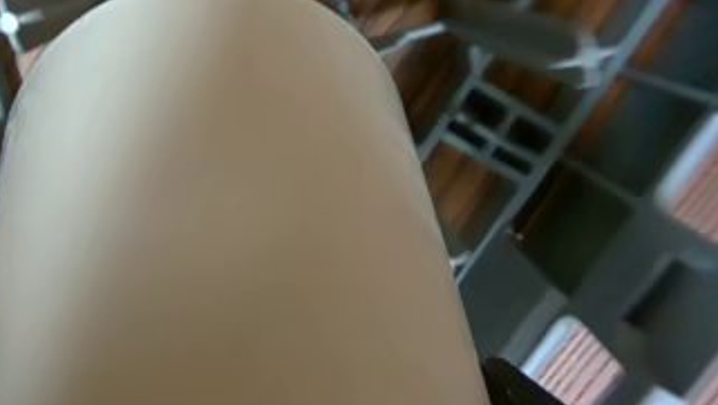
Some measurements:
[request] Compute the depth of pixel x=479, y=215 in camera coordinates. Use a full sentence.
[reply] Along the camera's viewing axis, pixel x=479, y=215 is 25.5 centimeters out.
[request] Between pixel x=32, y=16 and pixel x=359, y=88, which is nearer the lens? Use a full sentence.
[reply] Comparing pixel x=359, y=88 with pixel x=32, y=16, the nearer to the camera is pixel x=359, y=88.
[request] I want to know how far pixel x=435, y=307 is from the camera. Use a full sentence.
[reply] Pixel x=435, y=307 is at a depth of 8.3 centimeters.
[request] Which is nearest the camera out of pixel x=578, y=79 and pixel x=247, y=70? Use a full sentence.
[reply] Out of pixel x=578, y=79 and pixel x=247, y=70, closest to the camera is pixel x=247, y=70.
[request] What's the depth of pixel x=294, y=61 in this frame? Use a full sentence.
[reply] The distance from the camera to pixel x=294, y=61 is 9.2 centimeters.
